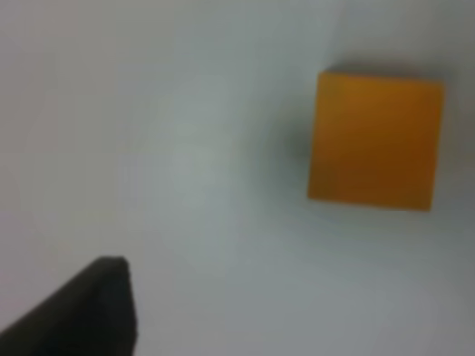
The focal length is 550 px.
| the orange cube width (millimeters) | 39 |
